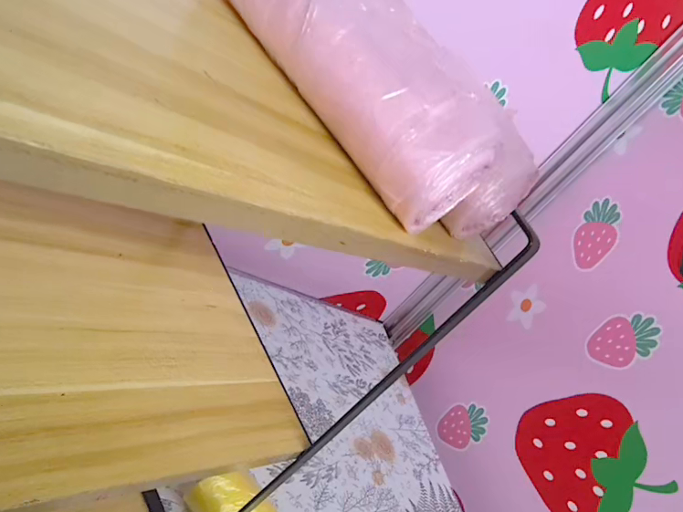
<question>What's the depth to the spot at (x=547, y=3)? Use a full sentence.</question>
<answer>Seen from the camera, the spot at (x=547, y=3) lies at a depth of 0.706 m.</answer>
<question>Give me the direct distance from the spot at (x=200, y=206) to the spot at (x=258, y=187). Use a full sentence.</question>
<answer>The estimated distance from the spot at (x=258, y=187) to the spot at (x=200, y=206) is 0.024 m.</answer>
<question>Between the spot at (x=215, y=349) and the spot at (x=89, y=88), what's the distance? Use a full sentence.</question>
<answer>A straight line from the spot at (x=215, y=349) to the spot at (x=89, y=88) would be 0.253 m long.</answer>
